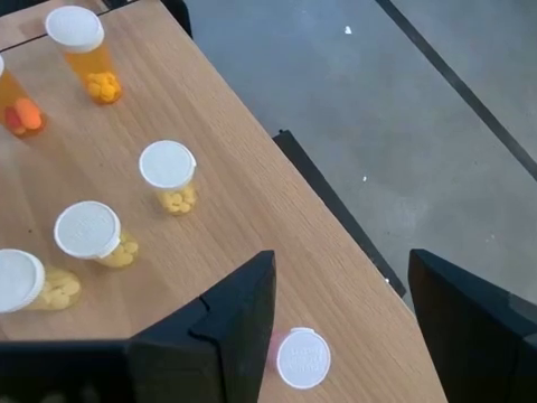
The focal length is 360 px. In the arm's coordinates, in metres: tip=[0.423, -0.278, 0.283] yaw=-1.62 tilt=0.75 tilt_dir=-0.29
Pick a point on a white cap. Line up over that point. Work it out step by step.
White cap: pixel (7, 275)
Spot straight below the gripper: (284, 303)
Error right in the image ≈ -0.127 m
Error up in the image ≈ 0.002 m
Image right, in the arm's axes = (cos(yaw), sin(yaw)) = (cos(-1.62), sin(-1.62)) = (-0.049, -0.999)
Image up, in the arm's axes = (-sin(yaw), cos(yaw)) = (0.999, -0.049)
Move = error right × image right + error up × image up = -0.127 × (-0.049, -0.999) + 0.002 × (0.999, -0.049) = (0.008, 0.127) m
New position = tip + move = (0.423, -0.278) + (0.008, 0.127) = (0.431, -0.151) m
Length of the move = √(0.008² + 0.127²) = 0.127 m
Lined up to begin with (within 0.02 m)? 0.127 ≥ 0.02, so no
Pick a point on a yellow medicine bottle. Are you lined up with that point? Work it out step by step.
Yellow medicine bottle: pixel (74, 27)
Spot straight below the gripper: (284, 303)
Error right in the image ≈ -0.128 m
Error up in the image ≈ 0.134 m
Image right, in the arm's axes = (cos(yaw), sin(yaw)) = (cos(-1.62), sin(-1.62)) = (-0.049, -0.999)
Image up, in the arm's axes = (-sin(yaw), cos(yaw)) = (0.999, -0.049)
Move = error right × image right + error up × image up = -0.128 × (-0.049, -0.999) + 0.134 × (0.999, -0.049) = (0.140, 0.121) m
New position = tip + move = (0.423, -0.278) + (0.140, 0.121) = (0.563, -0.157) m
Length of the move = √(0.140² + 0.121²) = 0.185 m
Lined up (within 0.02 m)? 0.185 ≥ 0.02, so no
